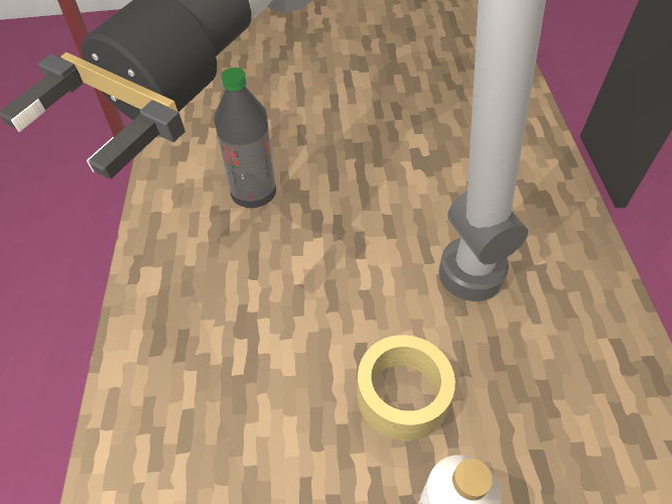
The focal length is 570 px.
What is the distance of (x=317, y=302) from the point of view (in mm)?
737

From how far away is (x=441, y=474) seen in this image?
49.6 centimetres

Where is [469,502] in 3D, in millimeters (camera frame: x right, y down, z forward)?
(111, 207, 471)

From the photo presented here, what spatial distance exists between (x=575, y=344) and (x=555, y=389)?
0.230ft

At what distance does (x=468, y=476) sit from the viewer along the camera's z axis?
18.34 inches

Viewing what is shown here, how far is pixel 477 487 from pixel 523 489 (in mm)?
168

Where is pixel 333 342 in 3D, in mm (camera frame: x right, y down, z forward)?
(-3, 112, 702)

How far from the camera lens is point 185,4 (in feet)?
1.327

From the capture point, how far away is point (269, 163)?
79.8cm

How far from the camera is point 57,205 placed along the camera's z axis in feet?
6.442

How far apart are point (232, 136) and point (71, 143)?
170.2cm

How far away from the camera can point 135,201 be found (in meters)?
0.850

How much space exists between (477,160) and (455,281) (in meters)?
0.199

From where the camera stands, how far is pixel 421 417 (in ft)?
1.948

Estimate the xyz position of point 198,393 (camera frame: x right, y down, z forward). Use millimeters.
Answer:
(-161, 167, 661)

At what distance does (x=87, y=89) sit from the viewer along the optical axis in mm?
2366

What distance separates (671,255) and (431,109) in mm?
1249
